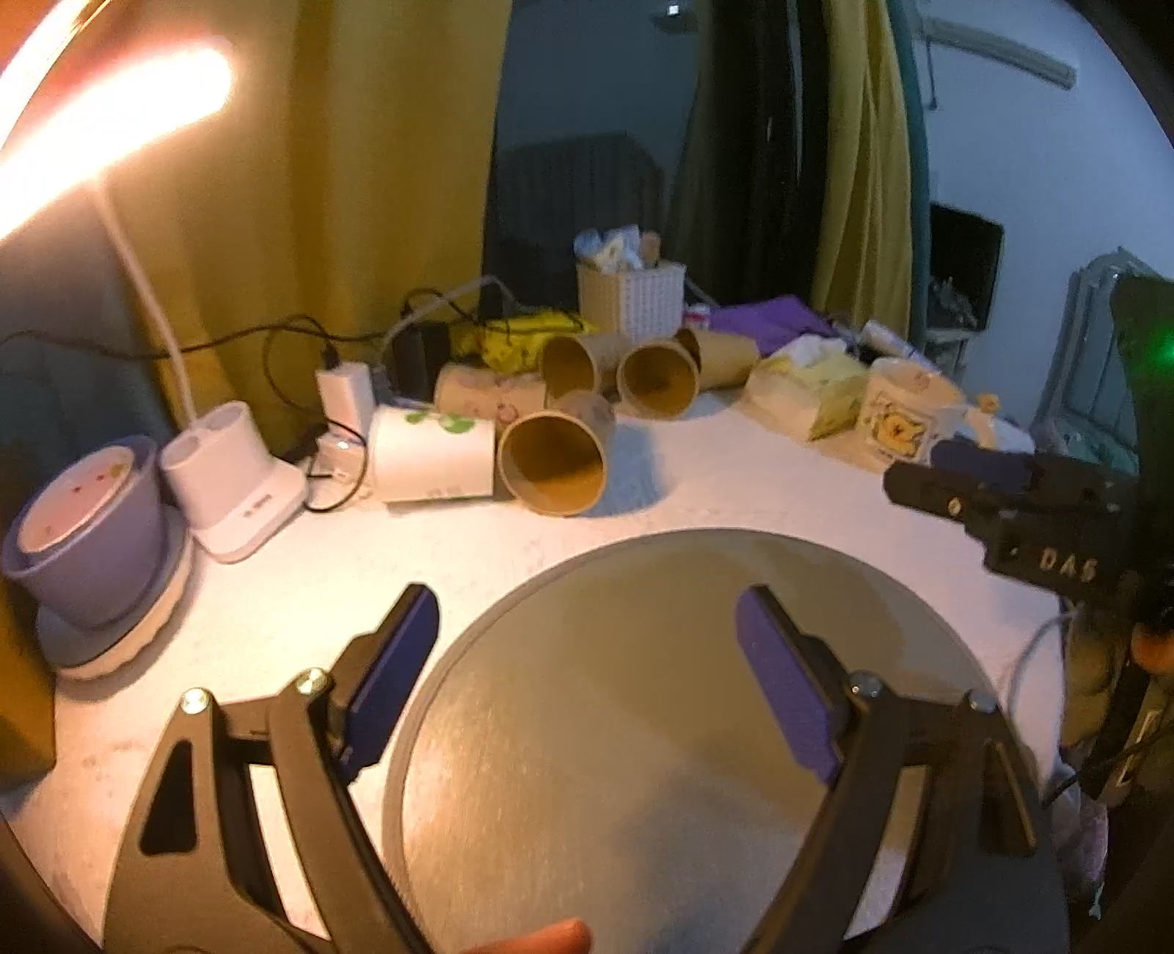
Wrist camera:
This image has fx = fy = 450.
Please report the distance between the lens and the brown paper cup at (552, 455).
0.316 m
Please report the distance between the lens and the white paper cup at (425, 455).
0.274 m
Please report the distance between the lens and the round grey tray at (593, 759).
0.159 m
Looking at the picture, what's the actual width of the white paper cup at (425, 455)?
0.057 m
